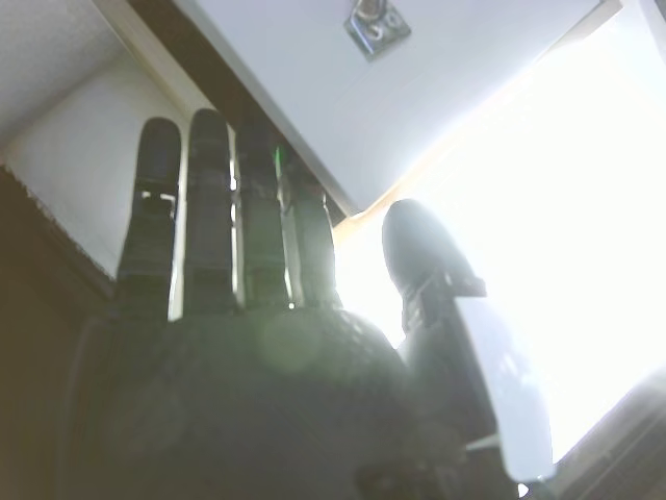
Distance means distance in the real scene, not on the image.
How long would a straight line from pixel (153, 31) to pixel (540, 52) be? Round it. Spell it out.
Ten inches.
In the actual world, pixel (104, 217) is how far from pixel (55, 46)? Round it. Spell it out.
Six inches.
With pixel (565, 25) as zero, what's the depth of pixel (104, 217)? Round it. Spell it out.
Five inches.
If you measured straight from pixel (565, 25) to pixel (99, 227) with a ruler, what would you get? Round it. Spell it out.
Eighteen inches.
which of pixel (36, 150) and pixel (55, 46) does the camera see from farther away
Pixel (36, 150).
Between pixel (153, 31) and pixel (540, 52), which is at greater depth?
Pixel (540, 52).
